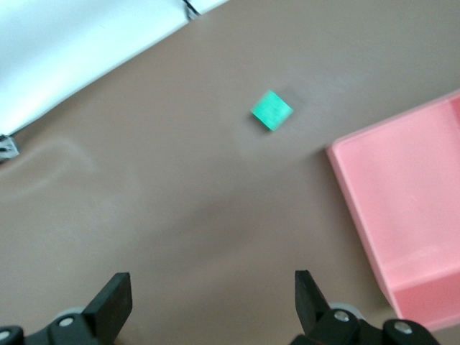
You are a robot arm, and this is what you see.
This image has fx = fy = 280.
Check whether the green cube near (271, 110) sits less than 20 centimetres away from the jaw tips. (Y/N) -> N.
